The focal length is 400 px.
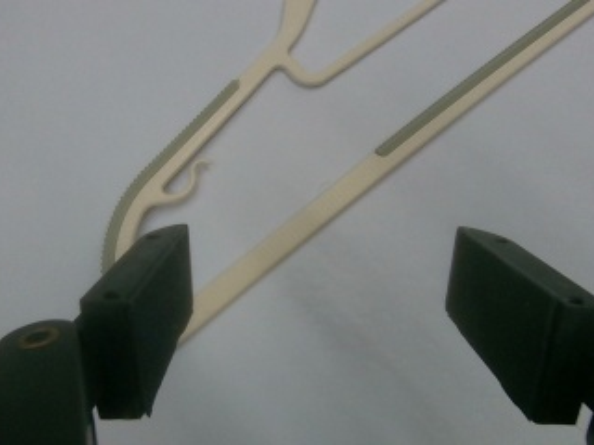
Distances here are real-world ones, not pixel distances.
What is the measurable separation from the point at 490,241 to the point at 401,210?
3.75 inches

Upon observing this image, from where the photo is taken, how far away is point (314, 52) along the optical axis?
0.687 ft

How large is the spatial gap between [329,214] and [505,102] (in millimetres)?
106

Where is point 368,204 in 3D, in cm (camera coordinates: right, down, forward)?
(3.2, -0.8, 18.5)

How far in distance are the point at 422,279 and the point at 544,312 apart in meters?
0.11

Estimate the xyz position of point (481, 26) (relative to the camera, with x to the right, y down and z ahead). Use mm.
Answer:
(98, -104, 216)

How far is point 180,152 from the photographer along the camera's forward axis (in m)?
0.19

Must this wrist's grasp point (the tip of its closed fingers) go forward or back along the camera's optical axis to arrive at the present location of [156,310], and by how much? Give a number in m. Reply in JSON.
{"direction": "back", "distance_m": 0.036}

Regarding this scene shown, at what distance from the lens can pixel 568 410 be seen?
0.233ft

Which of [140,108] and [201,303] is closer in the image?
[201,303]

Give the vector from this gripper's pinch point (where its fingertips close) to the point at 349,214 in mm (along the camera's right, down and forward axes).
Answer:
(19, -10, 71)

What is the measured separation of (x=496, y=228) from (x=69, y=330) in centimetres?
17.3

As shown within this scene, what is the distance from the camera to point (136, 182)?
184 millimetres

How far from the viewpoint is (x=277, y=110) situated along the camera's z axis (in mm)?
200

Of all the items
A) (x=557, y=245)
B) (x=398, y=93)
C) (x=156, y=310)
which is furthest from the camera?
(x=398, y=93)

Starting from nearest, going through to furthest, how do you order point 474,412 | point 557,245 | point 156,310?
point 156,310 → point 474,412 → point 557,245

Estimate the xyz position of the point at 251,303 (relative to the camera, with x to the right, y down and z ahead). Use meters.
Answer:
(-0.020, 0.034, 0.172)

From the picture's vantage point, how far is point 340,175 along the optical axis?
19.0cm

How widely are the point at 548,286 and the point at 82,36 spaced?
0.791 ft

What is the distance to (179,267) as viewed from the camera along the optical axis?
0.298ft

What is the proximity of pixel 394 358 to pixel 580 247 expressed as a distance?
0.10 metres

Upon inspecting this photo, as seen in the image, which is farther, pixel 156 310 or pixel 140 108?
pixel 140 108

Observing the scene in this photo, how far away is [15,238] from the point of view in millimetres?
179

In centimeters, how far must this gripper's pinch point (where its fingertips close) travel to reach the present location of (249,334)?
7.3

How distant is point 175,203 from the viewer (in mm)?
184

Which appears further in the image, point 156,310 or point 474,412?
point 474,412

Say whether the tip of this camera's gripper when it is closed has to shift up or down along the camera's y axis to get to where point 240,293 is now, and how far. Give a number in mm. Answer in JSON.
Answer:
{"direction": "down", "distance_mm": 24}
